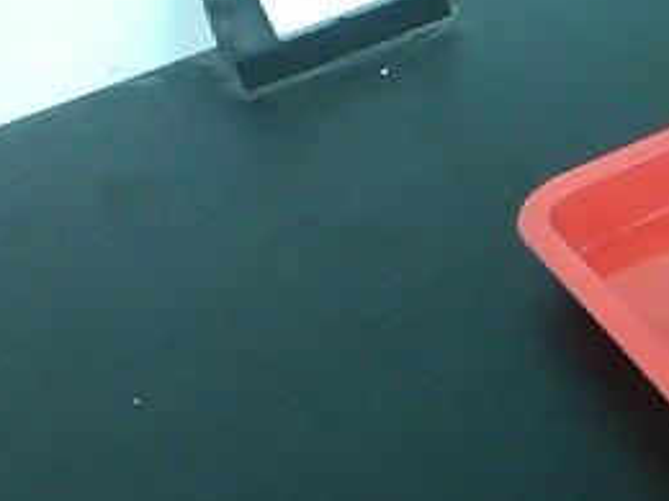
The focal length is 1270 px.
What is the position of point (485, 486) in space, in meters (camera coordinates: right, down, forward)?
(0.058, 0.091, 0.484)

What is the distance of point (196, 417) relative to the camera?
571mm

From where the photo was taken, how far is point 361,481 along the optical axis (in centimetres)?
50.6

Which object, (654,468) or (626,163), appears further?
(626,163)

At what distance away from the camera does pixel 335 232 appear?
66.3cm

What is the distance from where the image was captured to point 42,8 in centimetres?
85.6

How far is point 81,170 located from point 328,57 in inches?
6.67

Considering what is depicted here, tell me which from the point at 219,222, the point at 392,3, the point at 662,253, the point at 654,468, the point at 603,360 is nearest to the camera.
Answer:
the point at 654,468

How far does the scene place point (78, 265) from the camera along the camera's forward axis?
2.320 feet

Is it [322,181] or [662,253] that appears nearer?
[662,253]

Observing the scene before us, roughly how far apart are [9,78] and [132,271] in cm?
24.8

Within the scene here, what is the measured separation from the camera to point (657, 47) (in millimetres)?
727

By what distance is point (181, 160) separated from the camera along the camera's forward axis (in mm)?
775

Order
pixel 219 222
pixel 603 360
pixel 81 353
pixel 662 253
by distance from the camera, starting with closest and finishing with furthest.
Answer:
pixel 603 360, pixel 662 253, pixel 81 353, pixel 219 222

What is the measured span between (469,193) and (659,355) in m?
0.208

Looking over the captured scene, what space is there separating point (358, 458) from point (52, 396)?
172 millimetres

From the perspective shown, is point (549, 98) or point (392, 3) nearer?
point (549, 98)

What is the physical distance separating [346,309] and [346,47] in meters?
0.271

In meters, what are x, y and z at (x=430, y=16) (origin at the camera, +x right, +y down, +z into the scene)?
(0.063, -0.152, 0.830)

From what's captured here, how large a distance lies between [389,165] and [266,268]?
0.325 feet

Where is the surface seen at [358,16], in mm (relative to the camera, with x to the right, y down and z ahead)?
(16, -149, 817)

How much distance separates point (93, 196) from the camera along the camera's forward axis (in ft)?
2.516

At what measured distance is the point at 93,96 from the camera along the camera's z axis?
2.895 ft
